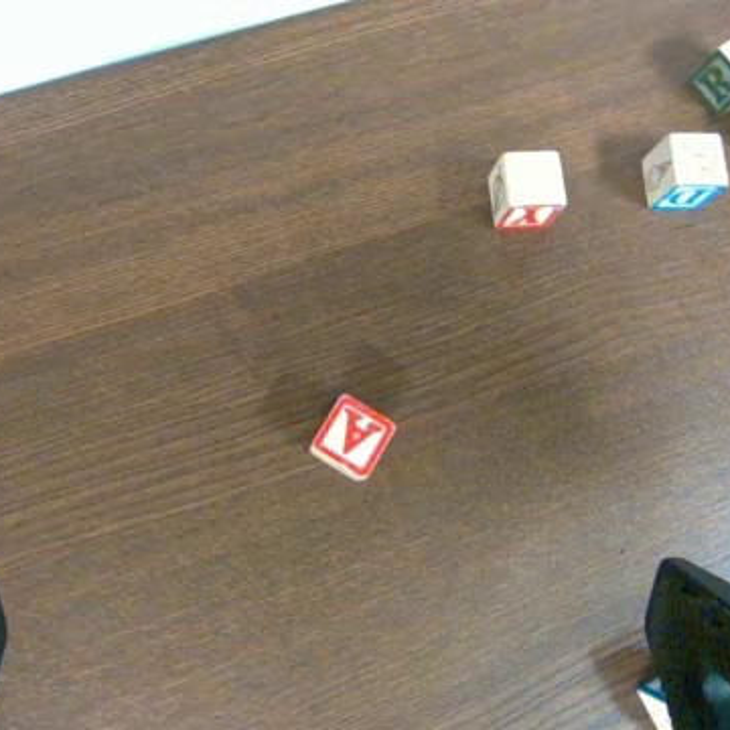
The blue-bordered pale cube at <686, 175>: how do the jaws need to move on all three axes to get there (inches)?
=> right: 7.5 / up: 0.4 / forward: 11.4
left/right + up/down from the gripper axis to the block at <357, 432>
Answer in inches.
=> right: 0.5 / down: 3.6
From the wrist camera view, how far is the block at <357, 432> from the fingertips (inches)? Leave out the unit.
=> 8.5
